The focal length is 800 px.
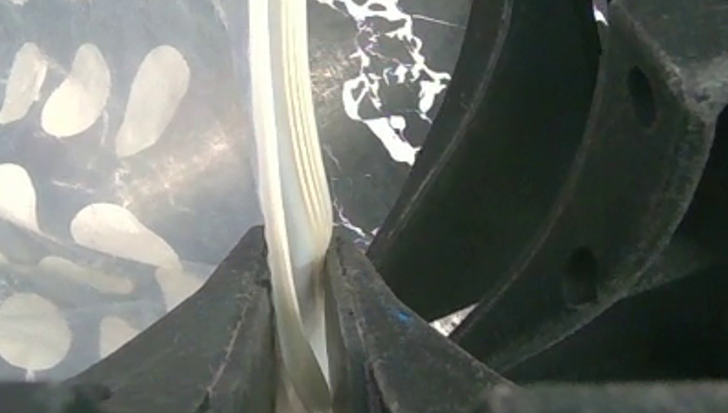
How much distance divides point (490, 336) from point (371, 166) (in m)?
0.240

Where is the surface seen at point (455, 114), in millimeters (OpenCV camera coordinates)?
(19, -19, 167)

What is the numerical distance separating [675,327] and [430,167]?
0.188 feet

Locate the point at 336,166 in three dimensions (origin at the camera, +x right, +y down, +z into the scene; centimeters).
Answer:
(-1.3, -1.9, 37.3)

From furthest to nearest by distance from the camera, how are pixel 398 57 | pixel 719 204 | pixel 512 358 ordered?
pixel 398 57, pixel 512 358, pixel 719 204

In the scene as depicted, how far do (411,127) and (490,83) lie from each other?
0.231 meters

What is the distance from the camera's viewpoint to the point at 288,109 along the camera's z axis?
0.134m

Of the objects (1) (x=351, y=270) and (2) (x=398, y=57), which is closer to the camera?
(1) (x=351, y=270)

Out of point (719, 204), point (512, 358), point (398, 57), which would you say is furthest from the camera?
point (398, 57)

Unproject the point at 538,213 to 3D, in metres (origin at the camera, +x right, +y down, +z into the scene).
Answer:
(0.039, 0.001, 0.181)

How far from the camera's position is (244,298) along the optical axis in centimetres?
10.6

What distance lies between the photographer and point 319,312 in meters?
0.134

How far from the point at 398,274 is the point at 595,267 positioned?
2.73 inches

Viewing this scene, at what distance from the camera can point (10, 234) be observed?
31.6 cm

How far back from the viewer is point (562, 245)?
130mm

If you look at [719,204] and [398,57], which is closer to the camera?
[719,204]

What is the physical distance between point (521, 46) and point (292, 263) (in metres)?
0.061

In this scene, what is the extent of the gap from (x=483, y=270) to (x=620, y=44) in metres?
0.093

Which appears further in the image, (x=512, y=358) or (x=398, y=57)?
(x=398, y=57)

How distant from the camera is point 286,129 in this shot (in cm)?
13.4

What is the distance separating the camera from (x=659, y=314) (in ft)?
0.465

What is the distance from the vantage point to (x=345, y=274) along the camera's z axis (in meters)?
0.119

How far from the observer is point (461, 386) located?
0.080 metres
